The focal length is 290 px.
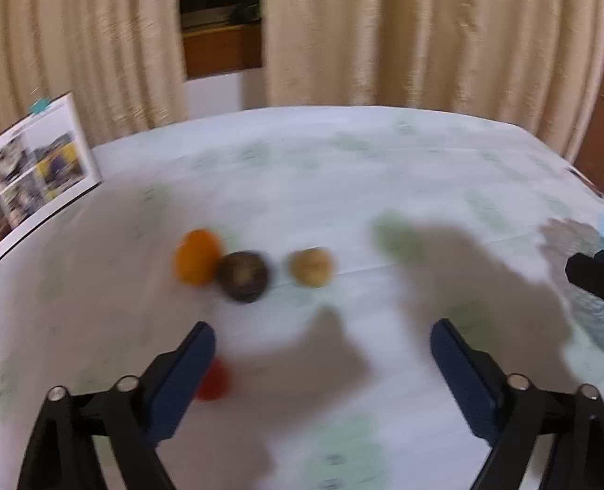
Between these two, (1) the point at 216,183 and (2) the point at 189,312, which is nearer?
(2) the point at 189,312

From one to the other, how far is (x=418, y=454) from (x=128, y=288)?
0.769 ft

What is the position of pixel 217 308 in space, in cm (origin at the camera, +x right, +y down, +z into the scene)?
(-6.0, 4.4, 19.2)

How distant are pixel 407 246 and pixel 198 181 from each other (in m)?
0.234

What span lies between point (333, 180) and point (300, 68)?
0.419m

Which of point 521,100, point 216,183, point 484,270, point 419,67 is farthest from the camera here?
point 521,100

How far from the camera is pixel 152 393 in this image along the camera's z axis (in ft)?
0.218

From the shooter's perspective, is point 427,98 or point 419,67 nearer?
point 419,67

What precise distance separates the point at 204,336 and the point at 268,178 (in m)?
0.231

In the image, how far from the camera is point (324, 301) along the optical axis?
195mm

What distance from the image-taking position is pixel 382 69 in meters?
0.601

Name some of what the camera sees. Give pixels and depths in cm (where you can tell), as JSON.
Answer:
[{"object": "small red fruit", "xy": [214, 381], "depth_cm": 13.7}, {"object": "photo booklet", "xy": [16, 187]}, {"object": "dark round fruit", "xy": [243, 277], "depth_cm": 18.5}, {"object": "tan fruit", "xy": [311, 266], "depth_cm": 19.3}, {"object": "orange fruit", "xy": [196, 256], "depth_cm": 19.1}]

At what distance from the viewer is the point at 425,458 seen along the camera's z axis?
0.114m

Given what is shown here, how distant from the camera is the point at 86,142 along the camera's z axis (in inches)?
11.64

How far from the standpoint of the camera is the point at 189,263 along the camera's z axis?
0.621 ft

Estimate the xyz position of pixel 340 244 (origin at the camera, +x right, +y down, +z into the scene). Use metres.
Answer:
(0.031, 0.000, 0.234)

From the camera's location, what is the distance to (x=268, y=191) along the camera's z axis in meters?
0.291

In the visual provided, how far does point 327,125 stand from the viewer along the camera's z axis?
0.396 metres
